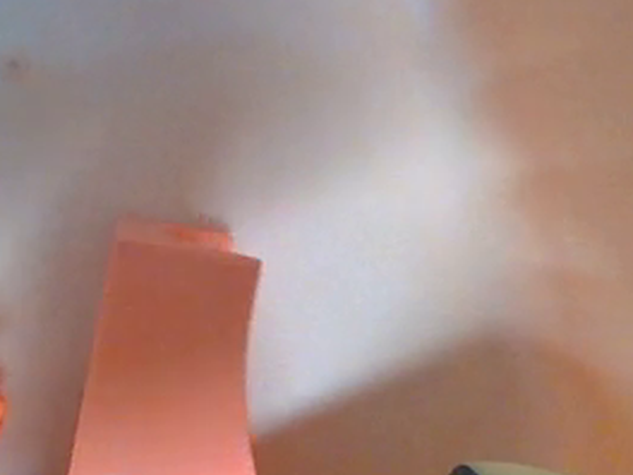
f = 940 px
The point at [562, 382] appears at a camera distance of 15.1 cm.
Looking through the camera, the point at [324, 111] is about 14.7 cm away.
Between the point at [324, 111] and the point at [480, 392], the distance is 5.0 cm.
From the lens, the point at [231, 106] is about 14.4 cm away.
